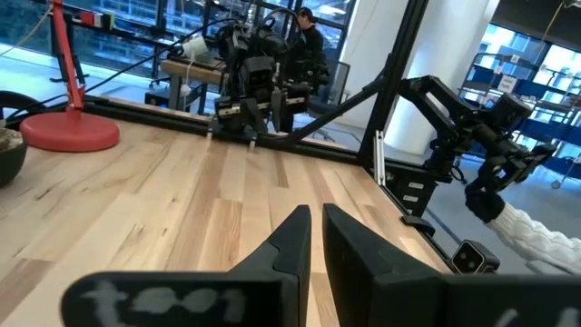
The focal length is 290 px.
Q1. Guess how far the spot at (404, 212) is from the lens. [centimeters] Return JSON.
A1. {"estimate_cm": 60.6}

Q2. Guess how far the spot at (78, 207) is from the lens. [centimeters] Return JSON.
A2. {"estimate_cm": 37.2}

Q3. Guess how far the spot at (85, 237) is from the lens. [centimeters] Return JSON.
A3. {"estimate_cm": 32.7}

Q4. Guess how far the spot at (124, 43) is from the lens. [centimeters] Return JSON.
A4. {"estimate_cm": 372.3}

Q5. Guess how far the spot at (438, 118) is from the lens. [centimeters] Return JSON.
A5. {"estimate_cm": 79.5}

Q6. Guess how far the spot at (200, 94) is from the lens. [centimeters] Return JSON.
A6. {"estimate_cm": 278.2}

